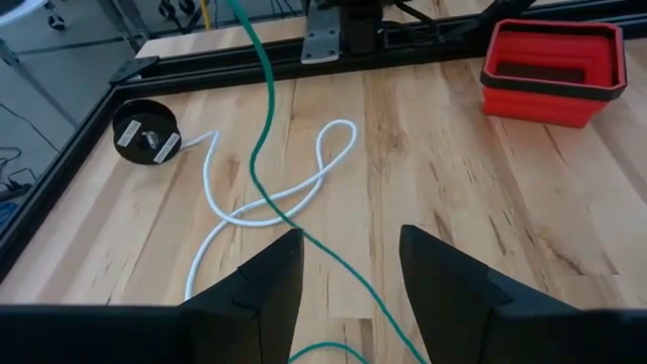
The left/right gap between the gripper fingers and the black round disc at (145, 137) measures 21 centimetres to the left.
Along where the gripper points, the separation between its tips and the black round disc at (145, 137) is 26 centimetres.
